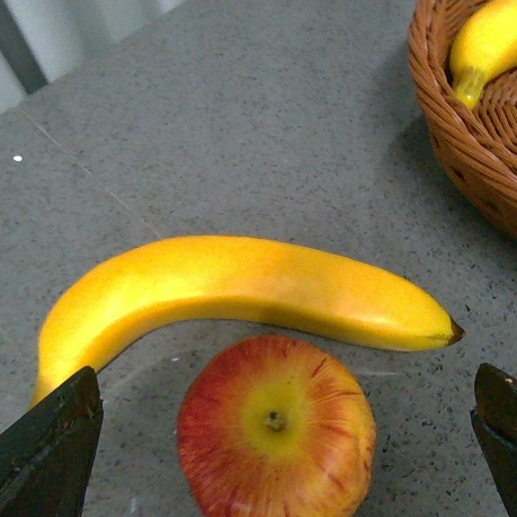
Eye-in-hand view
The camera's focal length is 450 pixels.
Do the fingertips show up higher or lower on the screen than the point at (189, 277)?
lower
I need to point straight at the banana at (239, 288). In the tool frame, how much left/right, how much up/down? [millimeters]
left by 8 mm, then down by 36 mm
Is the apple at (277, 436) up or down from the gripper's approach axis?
down
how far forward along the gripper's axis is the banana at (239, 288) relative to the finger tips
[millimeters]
approx. 94 mm
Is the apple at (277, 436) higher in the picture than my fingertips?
no
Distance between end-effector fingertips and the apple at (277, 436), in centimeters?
approx. 4.6 cm
